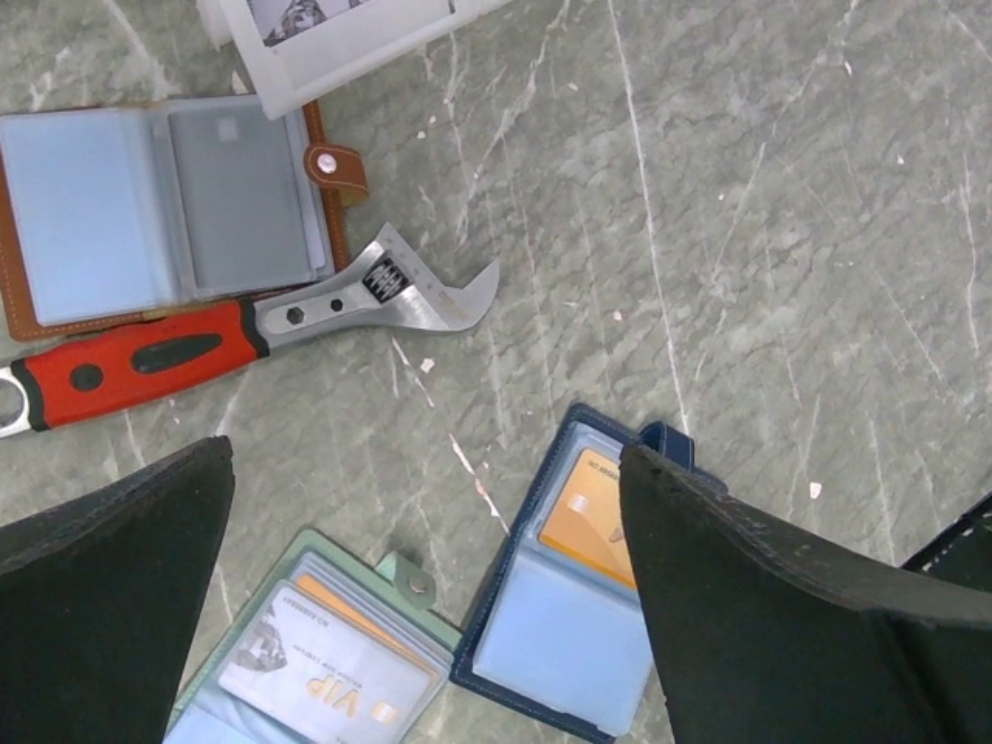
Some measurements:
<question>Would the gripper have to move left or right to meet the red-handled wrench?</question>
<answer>left</answer>
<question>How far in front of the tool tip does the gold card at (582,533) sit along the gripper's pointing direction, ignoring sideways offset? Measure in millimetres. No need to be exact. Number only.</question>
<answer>76</answer>
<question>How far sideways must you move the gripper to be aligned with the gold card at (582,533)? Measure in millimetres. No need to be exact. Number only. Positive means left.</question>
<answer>-73</answer>
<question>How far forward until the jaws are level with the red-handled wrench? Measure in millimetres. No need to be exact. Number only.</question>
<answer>109</answer>
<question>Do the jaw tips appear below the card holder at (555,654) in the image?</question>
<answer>no</answer>
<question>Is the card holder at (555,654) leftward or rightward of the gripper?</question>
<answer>right</answer>
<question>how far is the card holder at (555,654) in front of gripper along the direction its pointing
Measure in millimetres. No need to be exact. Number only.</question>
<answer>24</answer>
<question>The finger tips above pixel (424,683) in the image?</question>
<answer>yes</answer>
